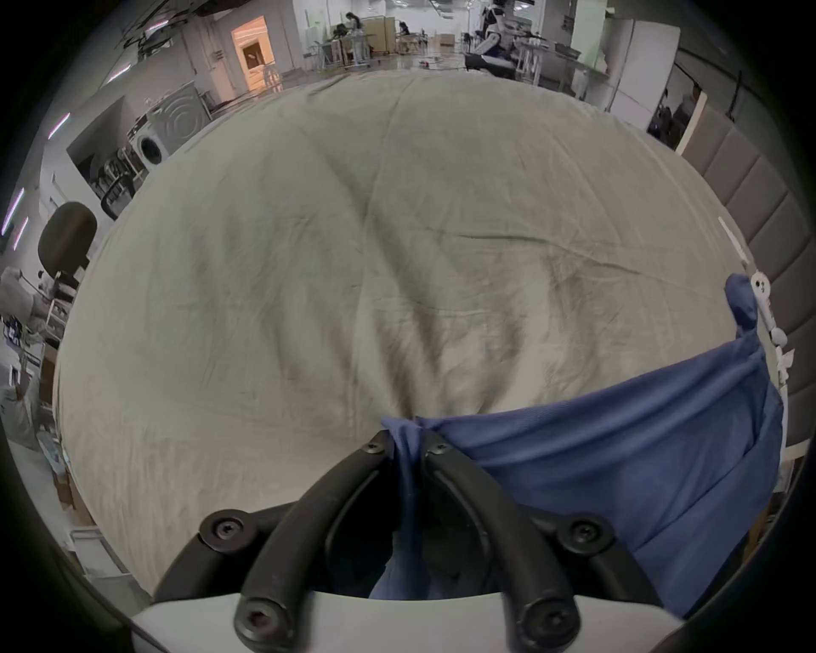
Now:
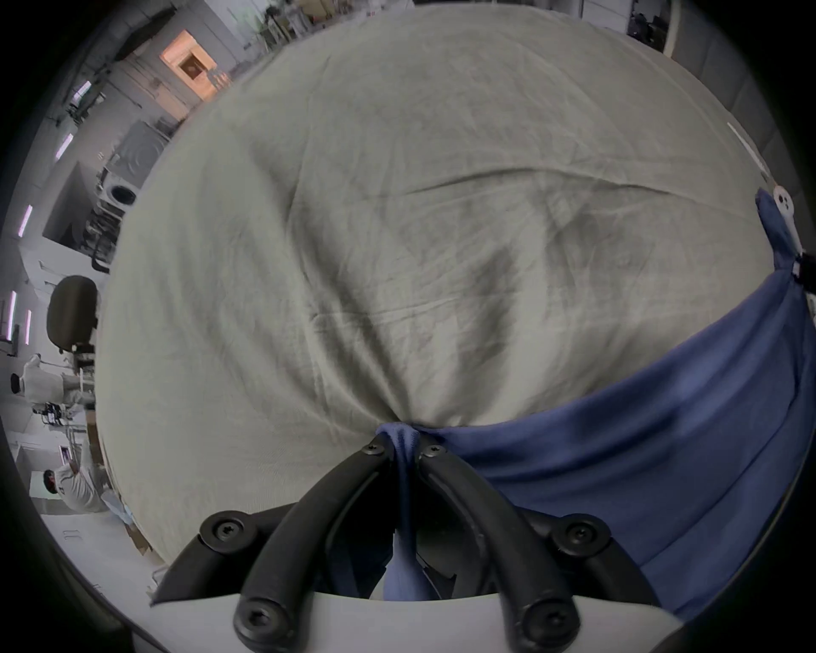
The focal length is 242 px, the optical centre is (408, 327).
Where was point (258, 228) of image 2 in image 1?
[327, 223]
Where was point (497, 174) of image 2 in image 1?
[520, 240]
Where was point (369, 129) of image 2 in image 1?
[434, 180]
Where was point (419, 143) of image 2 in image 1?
[471, 203]
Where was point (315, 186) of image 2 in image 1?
[386, 208]
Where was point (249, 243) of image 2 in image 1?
[315, 232]
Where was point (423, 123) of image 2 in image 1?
[475, 189]
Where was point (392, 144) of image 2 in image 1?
[450, 198]
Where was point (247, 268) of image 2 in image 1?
[311, 251]
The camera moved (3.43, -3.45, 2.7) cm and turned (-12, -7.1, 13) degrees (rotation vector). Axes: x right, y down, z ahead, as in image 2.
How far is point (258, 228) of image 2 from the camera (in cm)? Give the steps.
In image 1: (327, 223)
Lens distortion: too large to triangulate
Estimated depth ≈ 12.6 cm
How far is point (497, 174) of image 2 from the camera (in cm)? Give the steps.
In image 1: (520, 240)
Lens distortion: too large to triangulate
Estimated depth ≈ 9.9 cm
